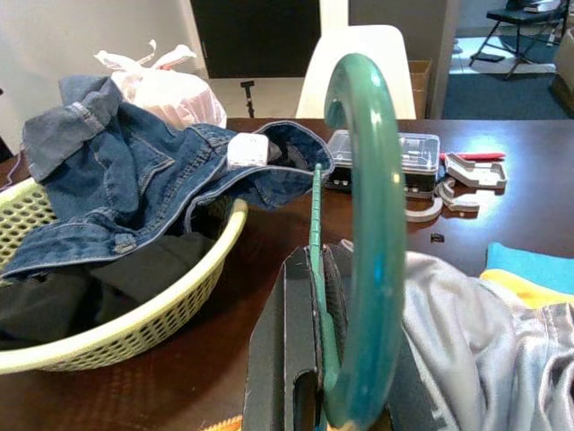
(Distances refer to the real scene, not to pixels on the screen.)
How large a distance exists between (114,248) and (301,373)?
280 mm

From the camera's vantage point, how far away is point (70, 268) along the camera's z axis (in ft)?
0.976

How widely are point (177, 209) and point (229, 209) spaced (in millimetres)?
51

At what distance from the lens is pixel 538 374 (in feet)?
0.566

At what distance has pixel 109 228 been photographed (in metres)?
0.330

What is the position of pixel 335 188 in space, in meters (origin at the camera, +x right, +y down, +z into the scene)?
(0.068, -0.031, 0.496)

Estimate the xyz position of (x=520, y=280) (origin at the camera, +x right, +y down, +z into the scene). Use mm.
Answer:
(217, 64, 338)

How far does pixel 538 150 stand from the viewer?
531mm

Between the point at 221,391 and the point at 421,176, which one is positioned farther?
the point at 421,176

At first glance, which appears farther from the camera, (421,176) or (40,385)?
(421,176)

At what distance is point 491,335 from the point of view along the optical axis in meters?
0.201

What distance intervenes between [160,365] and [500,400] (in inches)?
10.33

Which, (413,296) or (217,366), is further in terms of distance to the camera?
(217,366)

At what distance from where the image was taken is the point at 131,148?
0.406 metres

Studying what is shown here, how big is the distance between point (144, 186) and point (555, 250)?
17.02 inches

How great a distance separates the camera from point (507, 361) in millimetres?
185

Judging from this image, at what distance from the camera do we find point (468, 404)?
0.569 ft
